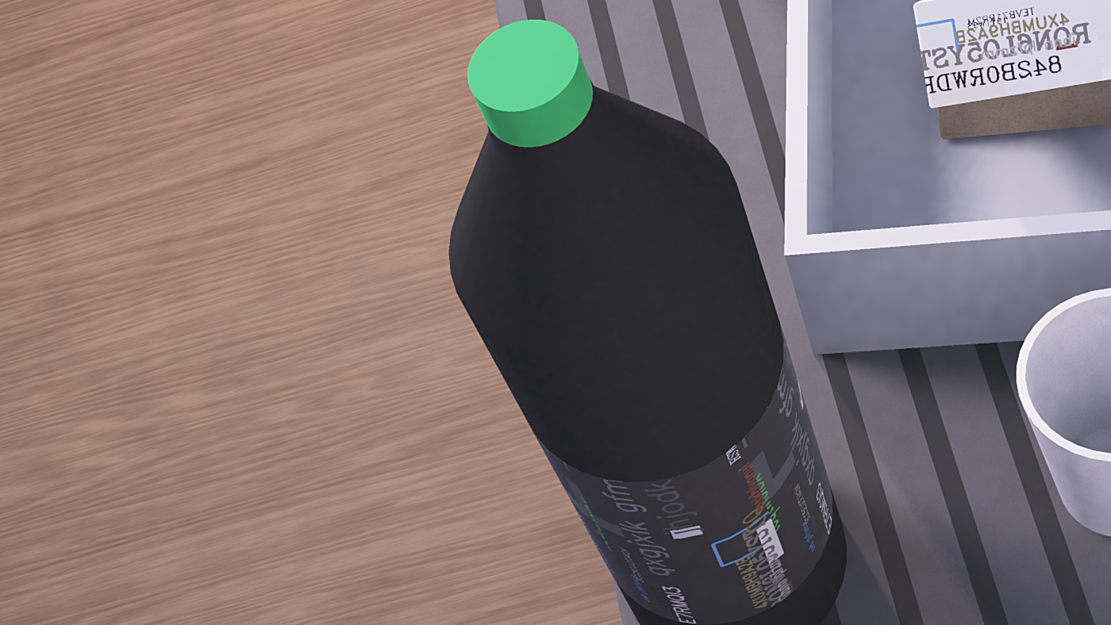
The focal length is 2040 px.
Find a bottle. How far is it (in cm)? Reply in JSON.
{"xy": [643, 343], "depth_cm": 57.3}
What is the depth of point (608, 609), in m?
1.459
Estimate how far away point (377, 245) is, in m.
1.681
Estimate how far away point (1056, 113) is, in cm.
83.8
